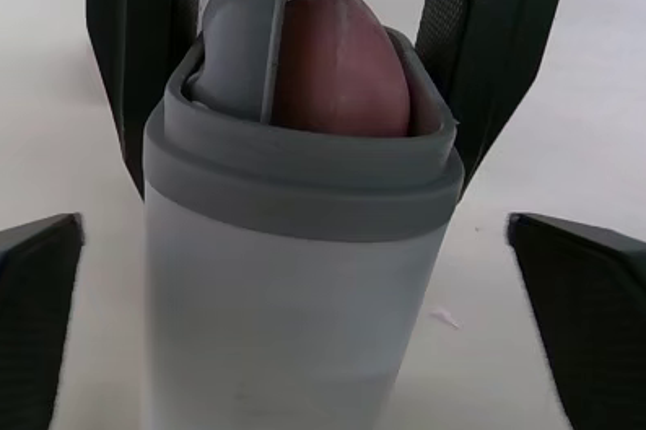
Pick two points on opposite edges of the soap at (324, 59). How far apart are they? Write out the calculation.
Physical size ~ 1.8 cm
Endpoints: (279, 55), (403, 67)
Size in the image = sqrt((403 - 279)**2 + (67 - 55)**2) = 125 px
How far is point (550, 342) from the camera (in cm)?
9.0
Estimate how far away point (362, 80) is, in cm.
8.4
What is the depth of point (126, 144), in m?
0.12
